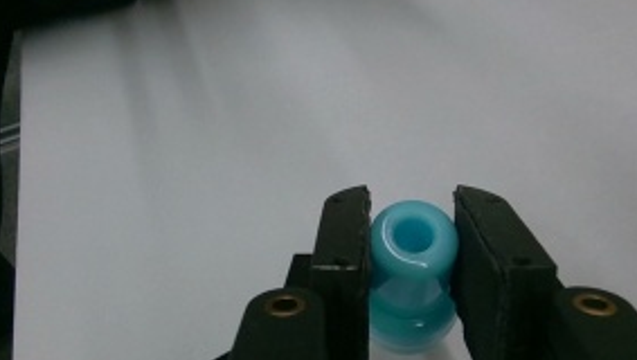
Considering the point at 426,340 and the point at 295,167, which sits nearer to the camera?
the point at 426,340

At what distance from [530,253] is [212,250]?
11.5 centimetres

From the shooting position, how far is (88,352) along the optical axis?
0.496 feet

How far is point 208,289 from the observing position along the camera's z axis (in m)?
0.157

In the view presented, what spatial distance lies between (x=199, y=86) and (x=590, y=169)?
0.161m

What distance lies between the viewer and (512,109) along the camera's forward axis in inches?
7.12

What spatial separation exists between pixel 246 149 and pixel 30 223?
0.081 metres

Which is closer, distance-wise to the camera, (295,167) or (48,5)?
(295,167)

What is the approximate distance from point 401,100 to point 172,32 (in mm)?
124

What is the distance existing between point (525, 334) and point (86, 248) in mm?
152

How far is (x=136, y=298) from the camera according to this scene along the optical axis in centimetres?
16.0

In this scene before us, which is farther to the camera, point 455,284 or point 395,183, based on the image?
point 395,183

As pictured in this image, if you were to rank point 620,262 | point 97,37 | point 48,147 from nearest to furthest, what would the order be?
point 620,262, point 48,147, point 97,37

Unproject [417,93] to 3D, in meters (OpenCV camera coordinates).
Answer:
(0.040, -0.035, 0.195)

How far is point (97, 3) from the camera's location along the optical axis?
261 millimetres

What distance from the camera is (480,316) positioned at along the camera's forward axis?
79 millimetres

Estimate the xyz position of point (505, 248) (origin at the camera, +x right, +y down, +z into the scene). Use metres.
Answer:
(0.030, 0.011, 0.075)

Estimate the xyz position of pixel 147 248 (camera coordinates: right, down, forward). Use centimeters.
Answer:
(-5.7, 2.3, 17.1)

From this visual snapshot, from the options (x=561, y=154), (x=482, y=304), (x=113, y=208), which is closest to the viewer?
(x=482, y=304)

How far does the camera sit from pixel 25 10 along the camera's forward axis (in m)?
0.257

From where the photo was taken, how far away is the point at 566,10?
0.212 m

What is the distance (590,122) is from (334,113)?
0.318 feet

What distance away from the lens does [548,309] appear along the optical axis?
69 mm
